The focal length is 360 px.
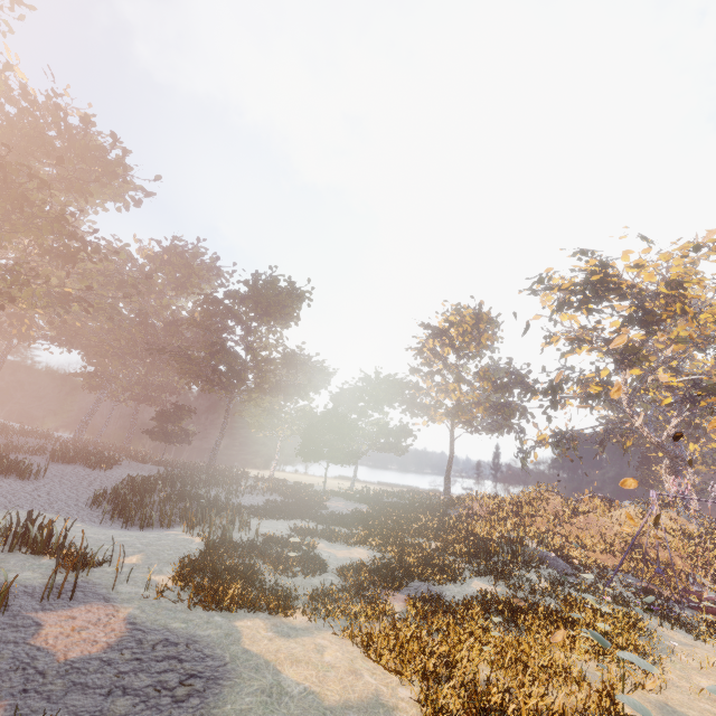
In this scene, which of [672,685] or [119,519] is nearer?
[672,685]

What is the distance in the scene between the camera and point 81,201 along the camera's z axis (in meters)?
44.2

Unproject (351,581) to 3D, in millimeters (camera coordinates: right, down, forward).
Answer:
(-243, 8830, 14164)

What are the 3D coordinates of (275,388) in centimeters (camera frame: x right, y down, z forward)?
(-1035, 387, 4506)

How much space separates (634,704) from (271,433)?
62.2 m

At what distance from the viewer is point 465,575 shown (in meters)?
16.2

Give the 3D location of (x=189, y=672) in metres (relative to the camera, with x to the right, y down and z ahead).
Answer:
(-3.43, 6.42, 7.30)

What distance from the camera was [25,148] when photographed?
3138 cm

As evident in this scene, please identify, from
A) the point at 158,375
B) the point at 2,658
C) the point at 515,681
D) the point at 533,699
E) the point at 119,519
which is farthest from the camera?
the point at 158,375

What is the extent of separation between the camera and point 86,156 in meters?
37.0

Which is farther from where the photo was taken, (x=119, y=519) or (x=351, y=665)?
(x=119, y=519)

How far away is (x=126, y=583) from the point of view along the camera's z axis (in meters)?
10.8

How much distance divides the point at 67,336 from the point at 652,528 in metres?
72.6

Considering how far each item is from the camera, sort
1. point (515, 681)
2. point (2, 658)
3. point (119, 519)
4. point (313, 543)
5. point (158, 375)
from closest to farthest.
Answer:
1. point (2, 658)
2. point (515, 681)
3. point (313, 543)
4. point (119, 519)
5. point (158, 375)

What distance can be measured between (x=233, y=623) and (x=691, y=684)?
13.0 meters

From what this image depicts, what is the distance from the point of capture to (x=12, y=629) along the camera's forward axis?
25.8ft

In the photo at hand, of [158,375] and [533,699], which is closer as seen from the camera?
[533,699]

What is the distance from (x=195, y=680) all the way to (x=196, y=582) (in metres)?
4.78

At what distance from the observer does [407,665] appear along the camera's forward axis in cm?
880

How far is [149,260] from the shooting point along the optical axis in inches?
2082

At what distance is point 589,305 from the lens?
3112 cm

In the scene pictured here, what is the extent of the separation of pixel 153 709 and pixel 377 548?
13992 millimetres

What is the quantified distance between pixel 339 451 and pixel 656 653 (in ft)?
96.8
